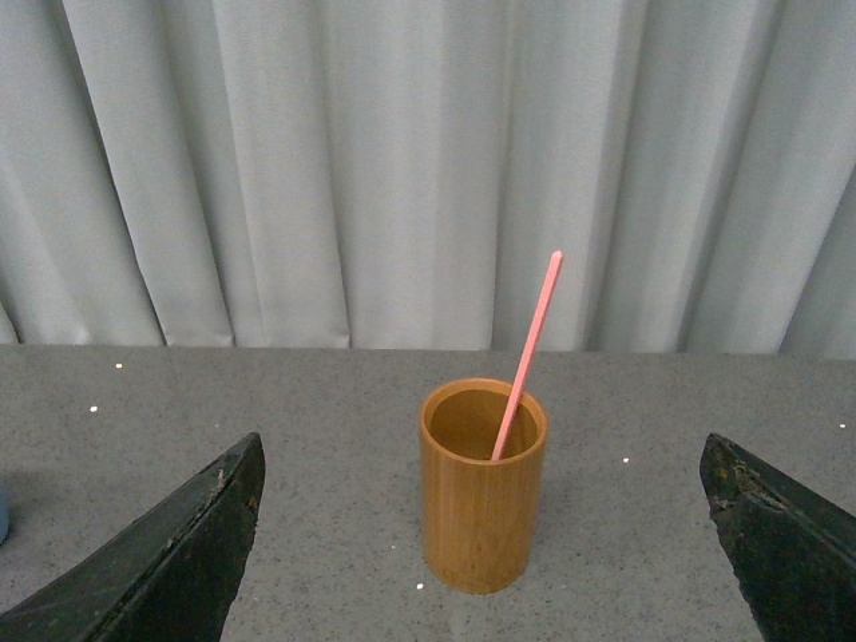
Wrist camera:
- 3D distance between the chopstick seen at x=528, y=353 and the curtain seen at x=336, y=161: 32.2 centimeters
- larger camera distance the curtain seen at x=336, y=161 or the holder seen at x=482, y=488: the curtain
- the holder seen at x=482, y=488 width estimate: 7.4 centimeters
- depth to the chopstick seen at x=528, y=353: 34.8 centimeters
